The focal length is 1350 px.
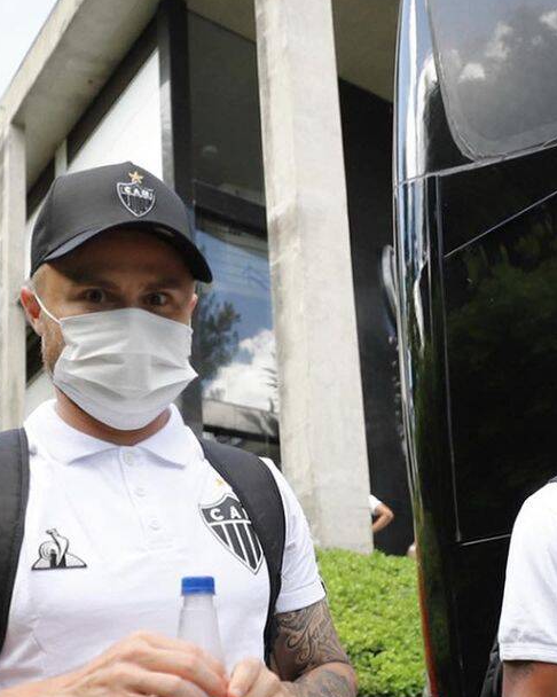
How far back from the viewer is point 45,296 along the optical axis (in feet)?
6.57

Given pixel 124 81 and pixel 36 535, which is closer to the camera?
pixel 36 535

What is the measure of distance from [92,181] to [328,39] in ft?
38.3

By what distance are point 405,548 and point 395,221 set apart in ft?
48.6

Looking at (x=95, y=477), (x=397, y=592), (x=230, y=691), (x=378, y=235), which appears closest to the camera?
(x=230, y=691)

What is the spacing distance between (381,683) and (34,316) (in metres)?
6.10

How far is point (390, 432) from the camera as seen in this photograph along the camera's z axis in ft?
61.1

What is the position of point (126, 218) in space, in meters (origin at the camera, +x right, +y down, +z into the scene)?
(-0.20, -0.17, 1.87)

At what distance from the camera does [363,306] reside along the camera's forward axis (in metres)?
19.0

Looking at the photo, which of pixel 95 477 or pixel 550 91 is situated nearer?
pixel 95 477

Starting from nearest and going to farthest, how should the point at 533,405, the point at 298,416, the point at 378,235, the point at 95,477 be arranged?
the point at 95,477
the point at 533,405
the point at 298,416
the point at 378,235

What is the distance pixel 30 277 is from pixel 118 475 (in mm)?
383

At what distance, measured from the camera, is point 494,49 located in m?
3.33

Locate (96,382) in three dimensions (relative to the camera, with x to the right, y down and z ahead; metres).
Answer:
(-0.25, 0.05, 1.91)

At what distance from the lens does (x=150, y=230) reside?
6.31ft

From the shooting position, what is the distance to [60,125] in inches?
885

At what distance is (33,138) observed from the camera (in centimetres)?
2289

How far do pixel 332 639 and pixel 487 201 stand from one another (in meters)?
1.47

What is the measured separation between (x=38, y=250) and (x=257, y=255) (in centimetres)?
1693

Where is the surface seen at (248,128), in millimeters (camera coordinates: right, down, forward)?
(-411, -3067, 19477)

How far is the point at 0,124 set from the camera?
23.0m

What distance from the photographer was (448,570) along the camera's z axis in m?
3.31

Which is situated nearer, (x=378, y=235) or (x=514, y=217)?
(x=514, y=217)
